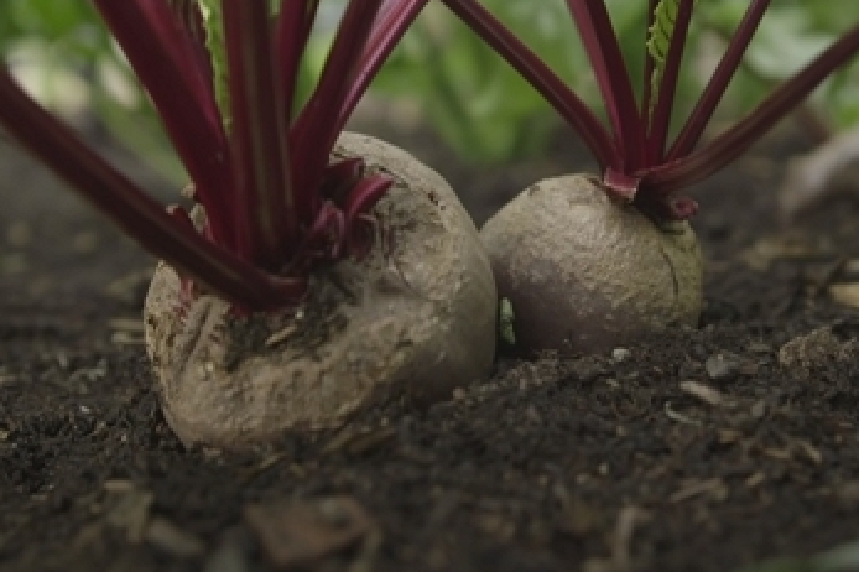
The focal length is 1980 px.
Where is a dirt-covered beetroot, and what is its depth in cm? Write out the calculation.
Location: (335, 325)
Opposite edges: (164, 407), (483, 253)
Apparent size = sqrt((483 - 164)^2 + (407 - 253)^2) = 354 px
Actual size: about 9.0 cm
Distance from the camera = focal length * actual size / apparent size = 1980 * 9.0 / 354 = 50.3 cm
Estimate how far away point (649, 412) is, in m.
0.50
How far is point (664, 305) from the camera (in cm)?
54.9
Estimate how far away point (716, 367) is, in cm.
51.4
